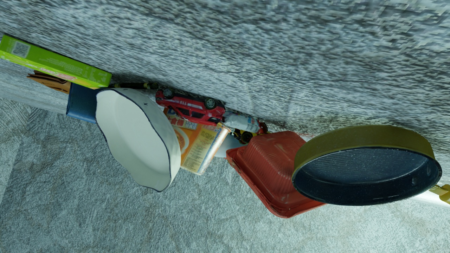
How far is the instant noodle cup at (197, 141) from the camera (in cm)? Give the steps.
Opposite edges: (163, 111), (230, 131)
Actual size across the view ~ 14.5 cm
Size in pixels = sqrt((230 - 163)**2 + (131 - 111)**2) = 70 px
Focal length ~ 320 px
Depth = focal length * actual size / size in pixels = 320 * 14.5 / 70 = 66.3 cm
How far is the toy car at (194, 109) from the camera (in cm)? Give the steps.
Opposite edges: (155, 98), (223, 114)
Actual size across the view ~ 11.9 cm
Size in pixels = sqrt((223 - 155)**2 + (114 - 98)**2) = 70 px
Depth = focal length * actual size / size in pixels = 320 * 11.9 / 70 = 54.4 cm
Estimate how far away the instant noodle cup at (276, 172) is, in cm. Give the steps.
Opposite edges: (261, 134), (290, 217)
Actual size across the view ~ 16.6 cm
Size in pixels = sqrt((290 - 261)**2 + (217 - 134)**2) = 88 px
Depth = focal length * actual size / size in pixels = 320 * 16.6 / 88 = 60.4 cm
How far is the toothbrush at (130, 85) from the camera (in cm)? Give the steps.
Opposite edges: (108, 85), (158, 85)
Actual size across the view ~ 9.0 cm
Size in pixels = 158 - 108 = 50 px
Depth = focal length * actual size / size in pixels = 320 * 9.0 / 50 = 57.6 cm
